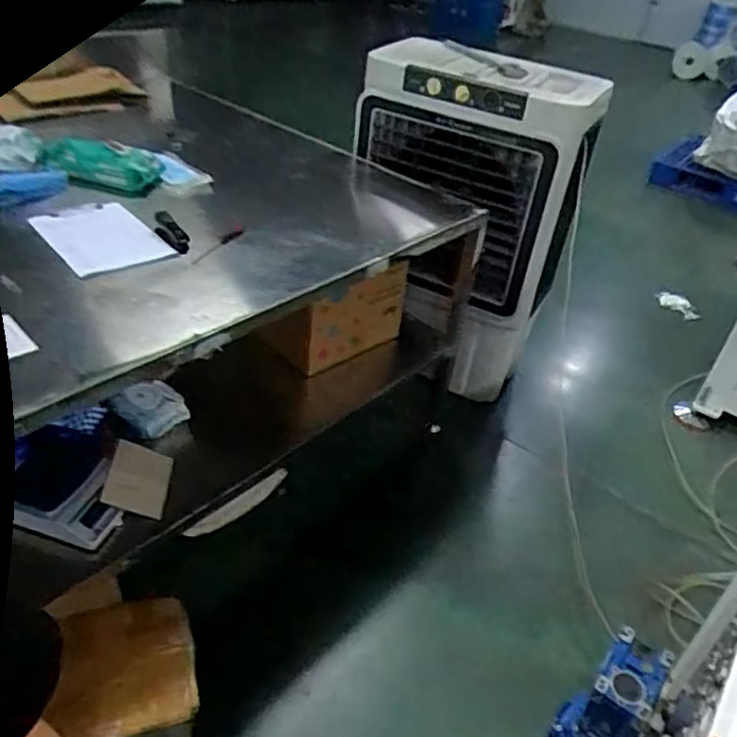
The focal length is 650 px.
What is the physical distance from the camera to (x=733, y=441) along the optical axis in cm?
218.2

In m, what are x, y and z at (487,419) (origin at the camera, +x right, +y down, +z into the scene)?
(0.398, 0.170, 2.164)

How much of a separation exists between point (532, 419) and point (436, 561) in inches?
26.35

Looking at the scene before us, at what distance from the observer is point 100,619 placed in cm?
124.6

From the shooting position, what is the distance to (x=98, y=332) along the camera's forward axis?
1111 mm

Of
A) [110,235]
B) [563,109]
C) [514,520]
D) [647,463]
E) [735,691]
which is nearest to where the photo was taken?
[735,691]

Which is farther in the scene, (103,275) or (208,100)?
(208,100)

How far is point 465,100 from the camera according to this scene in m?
1.718

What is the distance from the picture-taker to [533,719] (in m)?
1.420

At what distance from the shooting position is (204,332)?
3.706ft

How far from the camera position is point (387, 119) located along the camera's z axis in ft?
6.038

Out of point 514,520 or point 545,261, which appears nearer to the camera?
point 514,520

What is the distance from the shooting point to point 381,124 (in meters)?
1.852

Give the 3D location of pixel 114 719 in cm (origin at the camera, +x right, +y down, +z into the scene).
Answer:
(-44.7, 61.9, 113.7)

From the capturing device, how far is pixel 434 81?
1746 millimetres

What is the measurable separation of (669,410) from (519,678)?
4.539ft

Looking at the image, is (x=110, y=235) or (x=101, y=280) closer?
(x=101, y=280)

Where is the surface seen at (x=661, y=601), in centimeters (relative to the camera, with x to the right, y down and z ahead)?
(78.0, 62.1, 172.0)

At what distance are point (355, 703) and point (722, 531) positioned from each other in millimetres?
1244

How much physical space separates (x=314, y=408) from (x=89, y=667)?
830mm

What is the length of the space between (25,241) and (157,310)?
0.355 m

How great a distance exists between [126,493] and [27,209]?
63.1cm

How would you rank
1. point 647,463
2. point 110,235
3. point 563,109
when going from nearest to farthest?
point 110,235
point 563,109
point 647,463
